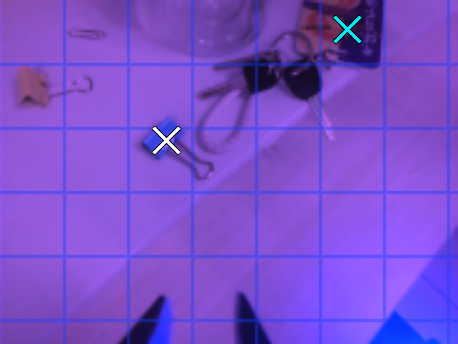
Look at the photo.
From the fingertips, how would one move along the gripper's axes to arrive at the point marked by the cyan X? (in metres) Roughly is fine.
0.10m to the right, 0.05m up, 0.22m forward
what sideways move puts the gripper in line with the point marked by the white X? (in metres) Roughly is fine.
0.04m to the left
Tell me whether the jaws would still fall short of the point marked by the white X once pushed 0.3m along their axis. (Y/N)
N
